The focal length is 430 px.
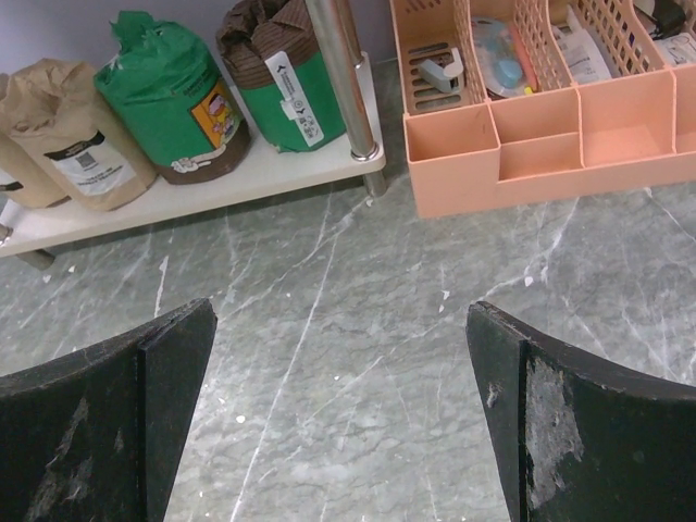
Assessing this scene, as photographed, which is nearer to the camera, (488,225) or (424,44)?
(488,225)

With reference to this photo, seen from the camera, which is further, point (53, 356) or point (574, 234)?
point (53, 356)

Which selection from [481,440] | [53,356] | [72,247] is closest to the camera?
[481,440]

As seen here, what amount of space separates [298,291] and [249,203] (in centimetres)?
15.4

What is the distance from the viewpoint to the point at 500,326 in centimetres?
11.9

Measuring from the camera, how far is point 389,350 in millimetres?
399

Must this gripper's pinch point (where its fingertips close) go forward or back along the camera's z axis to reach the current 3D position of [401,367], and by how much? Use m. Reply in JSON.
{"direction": "forward", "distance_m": 0.239}

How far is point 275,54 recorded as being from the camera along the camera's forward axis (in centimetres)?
36.9

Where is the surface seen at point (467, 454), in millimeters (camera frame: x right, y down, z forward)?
(89, 157, 340)

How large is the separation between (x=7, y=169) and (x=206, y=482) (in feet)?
1.314

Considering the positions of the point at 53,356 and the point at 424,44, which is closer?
the point at 53,356

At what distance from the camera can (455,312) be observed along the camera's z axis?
40.4 centimetres

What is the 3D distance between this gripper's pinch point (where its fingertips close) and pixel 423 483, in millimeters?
253

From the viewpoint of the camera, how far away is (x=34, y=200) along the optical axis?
50.6cm

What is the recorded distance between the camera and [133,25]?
1.275ft

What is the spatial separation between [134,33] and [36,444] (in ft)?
1.416

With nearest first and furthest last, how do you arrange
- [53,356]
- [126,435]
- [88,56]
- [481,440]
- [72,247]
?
[126,435] → [481,440] → [53,356] → [72,247] → [88,56]

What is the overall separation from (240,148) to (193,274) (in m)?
0.158

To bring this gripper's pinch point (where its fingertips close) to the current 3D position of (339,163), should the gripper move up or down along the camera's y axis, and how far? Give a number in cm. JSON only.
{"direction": "up", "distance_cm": 11.6}

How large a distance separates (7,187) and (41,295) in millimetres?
142

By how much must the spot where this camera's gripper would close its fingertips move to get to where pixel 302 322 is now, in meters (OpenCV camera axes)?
(-0.051, 0.049, 0.286)

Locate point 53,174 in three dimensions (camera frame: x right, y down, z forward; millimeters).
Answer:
(-319, -88, 445)

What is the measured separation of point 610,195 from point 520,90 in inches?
6.67

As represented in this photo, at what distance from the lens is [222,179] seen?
1.571 feet

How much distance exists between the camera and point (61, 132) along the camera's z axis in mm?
407

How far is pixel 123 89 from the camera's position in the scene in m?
0.385

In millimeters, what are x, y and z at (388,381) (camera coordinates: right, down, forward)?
(29, 111, 385)
